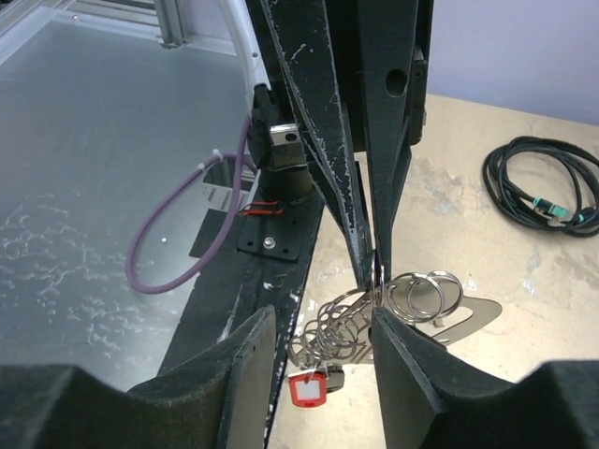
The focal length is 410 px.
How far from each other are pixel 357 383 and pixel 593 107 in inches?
23.16

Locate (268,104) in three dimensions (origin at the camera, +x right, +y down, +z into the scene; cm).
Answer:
(-2.8, -11.1, 37.9)

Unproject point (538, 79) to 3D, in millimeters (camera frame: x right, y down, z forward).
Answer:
(372, -227, 606)

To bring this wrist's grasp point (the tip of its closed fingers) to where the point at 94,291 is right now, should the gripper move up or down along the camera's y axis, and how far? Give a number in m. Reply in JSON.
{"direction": "down", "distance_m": 0.040}

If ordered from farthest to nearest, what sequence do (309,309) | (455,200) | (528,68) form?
(528,68)
(455,200)
(309,309)

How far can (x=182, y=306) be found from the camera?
41.8 centimetres

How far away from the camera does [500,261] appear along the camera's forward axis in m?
0.462

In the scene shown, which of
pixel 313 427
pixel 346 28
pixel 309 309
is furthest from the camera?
pixel 309 309

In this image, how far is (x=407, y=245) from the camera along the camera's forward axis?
47.3cm

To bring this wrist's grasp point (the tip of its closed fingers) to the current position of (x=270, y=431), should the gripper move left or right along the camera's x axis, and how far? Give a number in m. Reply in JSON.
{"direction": "left", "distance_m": 0.035}

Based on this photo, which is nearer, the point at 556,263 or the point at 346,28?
the point at 346,28

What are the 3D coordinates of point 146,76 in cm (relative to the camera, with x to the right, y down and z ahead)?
(-23.0, -22.3, 63.0)

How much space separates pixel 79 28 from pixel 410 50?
735 millimetres

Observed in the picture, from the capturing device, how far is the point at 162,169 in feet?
1.713

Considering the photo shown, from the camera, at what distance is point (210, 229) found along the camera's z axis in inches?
18.55

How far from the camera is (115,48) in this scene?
0.668 meters

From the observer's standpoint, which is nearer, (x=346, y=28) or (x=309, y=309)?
(x=346, y=28)

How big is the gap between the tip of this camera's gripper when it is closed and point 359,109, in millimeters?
74

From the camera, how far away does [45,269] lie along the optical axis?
0.438 meters

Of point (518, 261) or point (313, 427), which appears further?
point (518, 261)

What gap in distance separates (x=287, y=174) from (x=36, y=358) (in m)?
0.295

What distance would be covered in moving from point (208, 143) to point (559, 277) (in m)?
0.467

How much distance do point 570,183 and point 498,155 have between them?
4.22 inches

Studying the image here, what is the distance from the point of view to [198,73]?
0.637 meters

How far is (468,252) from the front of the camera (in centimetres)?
46.9

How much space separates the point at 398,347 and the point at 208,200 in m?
0.427

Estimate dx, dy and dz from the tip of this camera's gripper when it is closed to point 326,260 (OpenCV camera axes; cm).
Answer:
(2.2, 1.3, 31.2)
